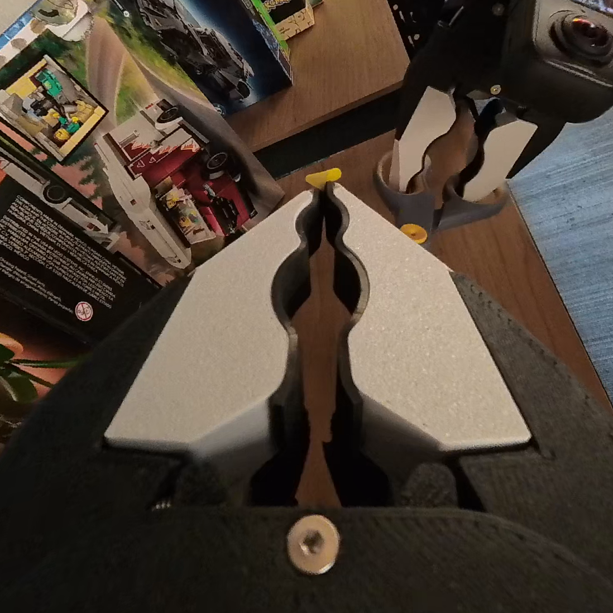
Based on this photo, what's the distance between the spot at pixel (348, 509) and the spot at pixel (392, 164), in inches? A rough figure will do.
The segment joining the spot at pixel (348, 509) and the spot at pixel (392, 164) has a length of 10 inches.
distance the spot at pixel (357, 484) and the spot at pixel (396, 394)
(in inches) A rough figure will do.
The distance from the spot at pixel (357, 484) to the spot at pixel (396, 394) is 10 inches.
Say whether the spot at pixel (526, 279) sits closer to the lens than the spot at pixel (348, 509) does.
Nope.
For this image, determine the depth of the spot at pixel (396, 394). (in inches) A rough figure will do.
The range from the camera to the spot at pixel (396, 394) is 3 inches.
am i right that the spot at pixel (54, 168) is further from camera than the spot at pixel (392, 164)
Yep.
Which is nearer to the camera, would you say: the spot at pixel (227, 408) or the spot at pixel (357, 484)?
Comparing the spot at pixel (227, 408) with the spot at pixel (357, 484), the nearer to the camera is the spot at pixel (227, 408).
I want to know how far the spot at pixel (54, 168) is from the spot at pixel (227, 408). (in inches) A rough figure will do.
Going straight from the spot at pixel (54, 168) to the spot at pixel (227, 408) covers 14 inches.
